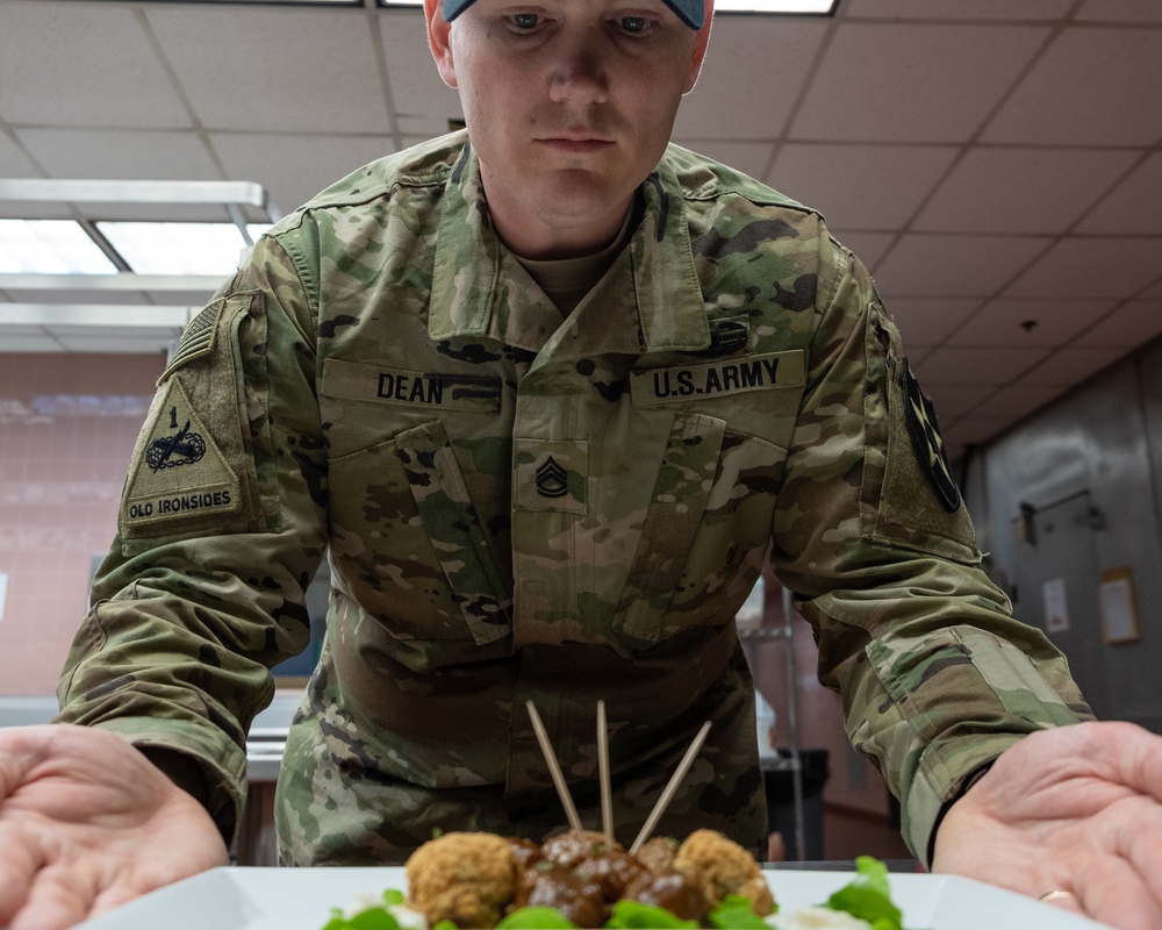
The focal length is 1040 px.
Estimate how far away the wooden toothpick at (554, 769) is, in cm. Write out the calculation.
Edge pixels: (528, 700), (580, 836)
True span ≈ 9.4 cm
Span in pixels = √((580 − 528)² + (836 − 700)²) = 146 px
Distance = focal length × true span ÷ span in pixels = 1040 × 9.4 ÷ 146 = 67.0 cm
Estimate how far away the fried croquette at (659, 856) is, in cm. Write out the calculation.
Edge pixels: (635, 853), (676, 853)
True span ≈ 2.7 cm
Span in pixels = 676 − 635 = 41 px
Distance = focal length × true span ÷ span in pixels = 1040 × 2.7 ÷ 41 = 68.5 cm
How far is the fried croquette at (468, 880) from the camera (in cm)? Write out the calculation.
Edge pixels: (406, 875), (517, 876)
True span ≈ 6.4 cm
Span in pixels = √((517 − 406)² + (876 − 875)²) = 111 px
Distance = focal length × true span ÷ span in pixels = 1040 × 6.4 ÷ 111 = 60.0 cm
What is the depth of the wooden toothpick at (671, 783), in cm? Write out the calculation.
Edge pixels: (710, 721), (633, 855)
True span ≈ 10.0 cm
Span in pixels = √((710 − 633)² + (855 − 721)²) = 155 px
Distance = focal length × true span ÷ span in pixels = 1040 × 10.0 ÷ 155 = 67.1 cm
